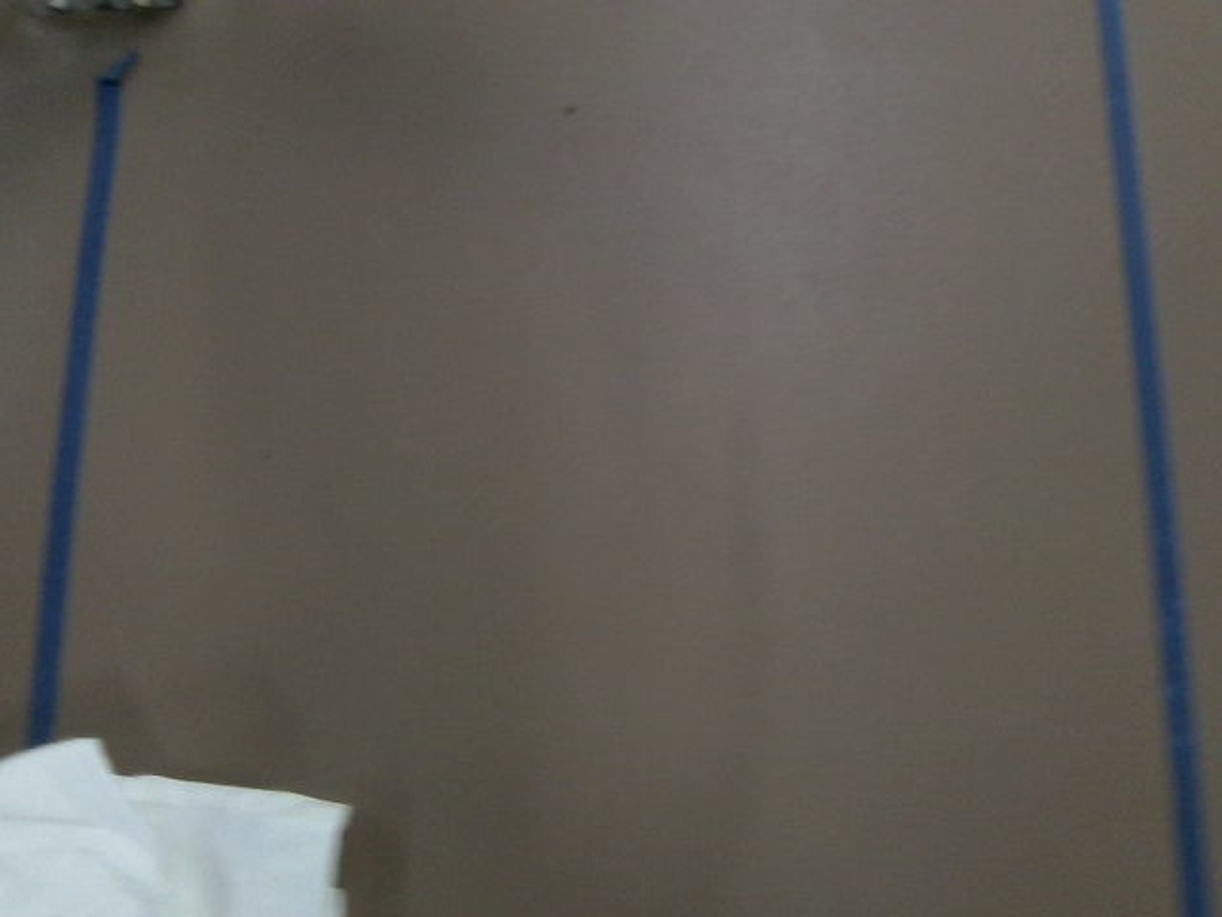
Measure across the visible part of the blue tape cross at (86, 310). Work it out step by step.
Physical span ≈ 26.4 cm
Opposite edges: (34, 746), (117, 63)
Apparent span = sqrt((117 - 34)^2 + (746 - 63)^2) = 688 px
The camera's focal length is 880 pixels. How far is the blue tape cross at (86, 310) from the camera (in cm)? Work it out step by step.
Distance = focal length * physical span / apparent span = 880 * 26.4 / 688 = 33.8 cm
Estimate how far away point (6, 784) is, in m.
0.302
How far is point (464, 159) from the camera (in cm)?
34.8
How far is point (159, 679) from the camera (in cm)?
31.1
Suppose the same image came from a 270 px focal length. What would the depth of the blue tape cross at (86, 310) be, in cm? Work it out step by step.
Distance = focal length * physical span / apparent span = 270 * 26.4 / 688 = 10.4 cm
